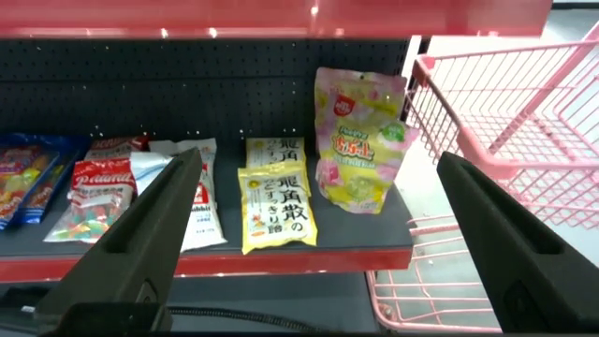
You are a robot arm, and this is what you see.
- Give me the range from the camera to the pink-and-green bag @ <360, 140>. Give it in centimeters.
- 50cm
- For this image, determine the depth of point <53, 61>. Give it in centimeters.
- 56cm
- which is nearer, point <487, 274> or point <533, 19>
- point <487, 274>
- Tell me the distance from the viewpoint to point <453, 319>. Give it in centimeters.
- 84cm
